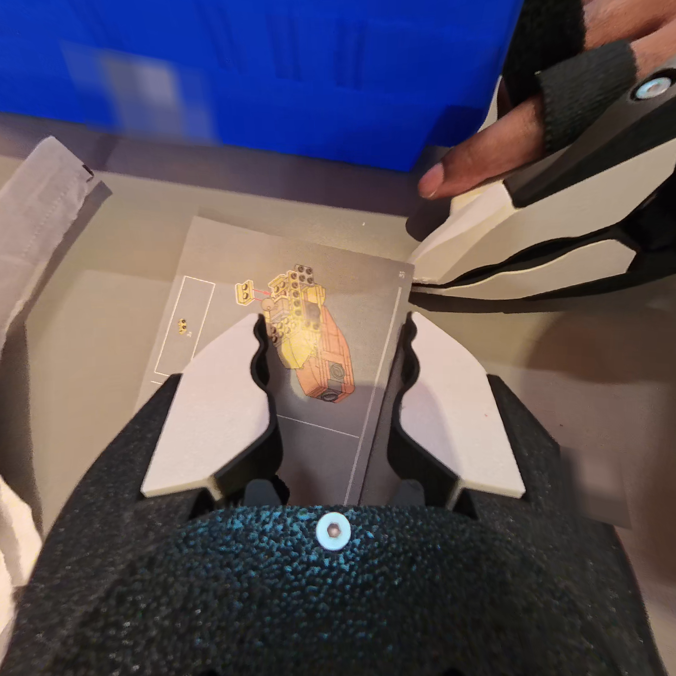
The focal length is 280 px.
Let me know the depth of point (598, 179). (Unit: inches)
3.5
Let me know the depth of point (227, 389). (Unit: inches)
3.3
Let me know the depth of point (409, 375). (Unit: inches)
4.0
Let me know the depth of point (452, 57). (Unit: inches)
3.7
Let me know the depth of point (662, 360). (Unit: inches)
6.2
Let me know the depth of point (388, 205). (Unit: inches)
6.4
